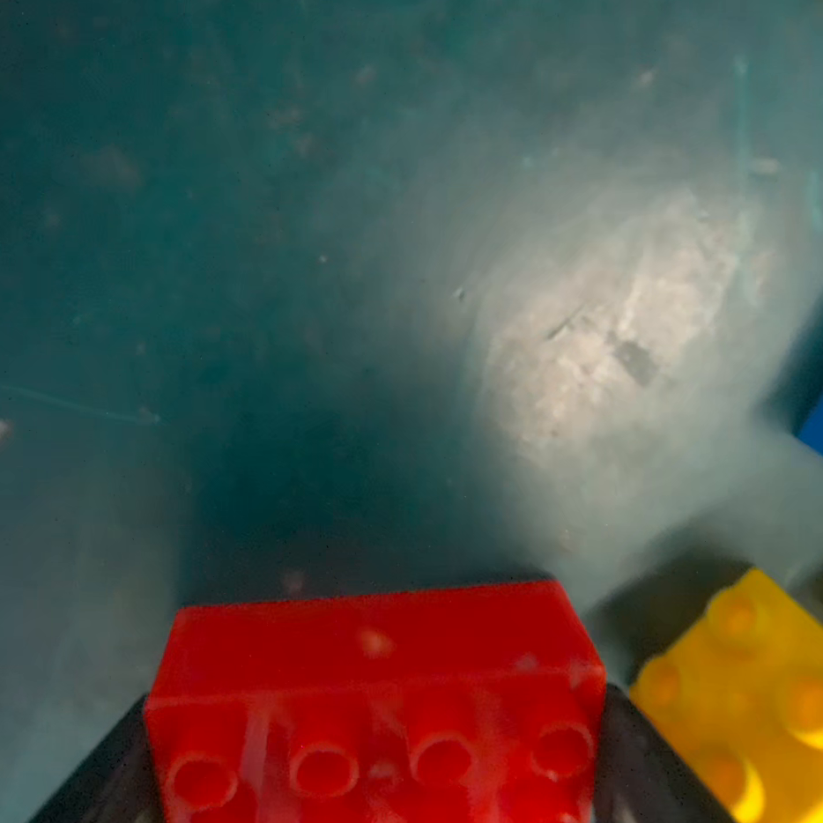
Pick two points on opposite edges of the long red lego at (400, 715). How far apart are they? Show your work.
Physical size ≈ 6.2 cm
Opposite edges: (145, 715), (599, 715)
Apparent size = 599 - 145 = 454 px
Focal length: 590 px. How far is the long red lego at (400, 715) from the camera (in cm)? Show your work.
Depth = focal length * physical size / apparent size = 590 * 6.2 / 454 = 8.1 cm
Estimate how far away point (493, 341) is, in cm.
8.7
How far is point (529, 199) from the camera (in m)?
0.081
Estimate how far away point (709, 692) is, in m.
0.094
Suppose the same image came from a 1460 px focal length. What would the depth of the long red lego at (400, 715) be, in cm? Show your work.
Depth = focal length * physical size / apparent size = 1460 * 6.2 / 454 = 19.9 cm
